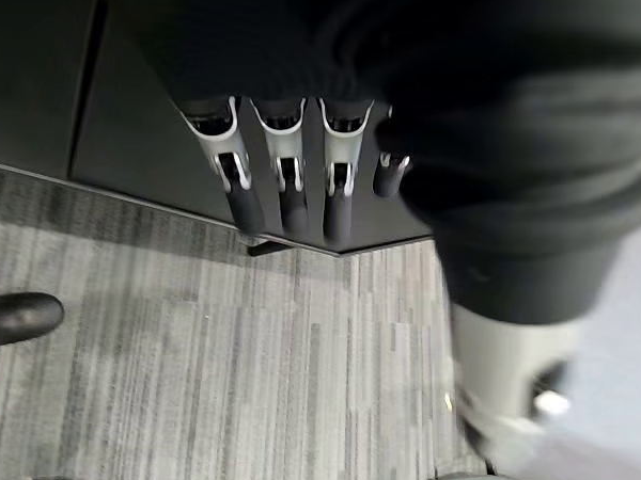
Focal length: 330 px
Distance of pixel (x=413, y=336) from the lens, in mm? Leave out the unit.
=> 1075
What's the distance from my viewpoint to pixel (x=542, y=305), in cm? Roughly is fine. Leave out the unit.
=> 7
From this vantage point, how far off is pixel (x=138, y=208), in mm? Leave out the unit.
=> 633
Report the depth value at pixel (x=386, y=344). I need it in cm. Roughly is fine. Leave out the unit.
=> 99
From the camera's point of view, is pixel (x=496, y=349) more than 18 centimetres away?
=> No
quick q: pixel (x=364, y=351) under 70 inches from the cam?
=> Yes
